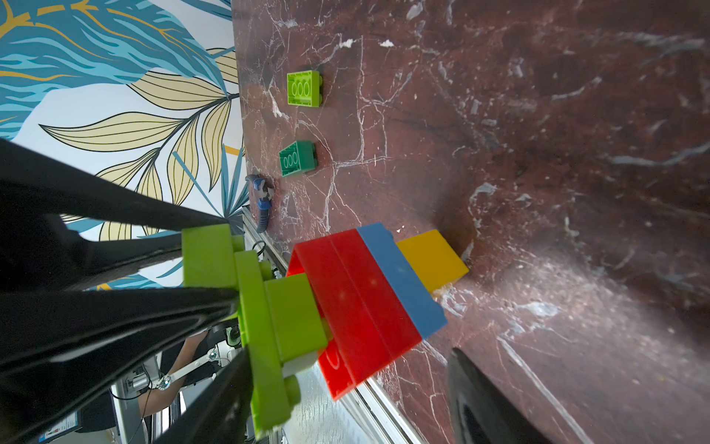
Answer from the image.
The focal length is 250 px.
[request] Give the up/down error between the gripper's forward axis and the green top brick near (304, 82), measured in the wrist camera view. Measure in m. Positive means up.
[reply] +0.090
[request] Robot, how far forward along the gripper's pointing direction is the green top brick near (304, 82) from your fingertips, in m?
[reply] 0.242
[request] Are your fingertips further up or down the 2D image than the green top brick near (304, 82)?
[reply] down
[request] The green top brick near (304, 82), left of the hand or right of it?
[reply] left
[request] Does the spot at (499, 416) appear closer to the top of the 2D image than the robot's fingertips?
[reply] no
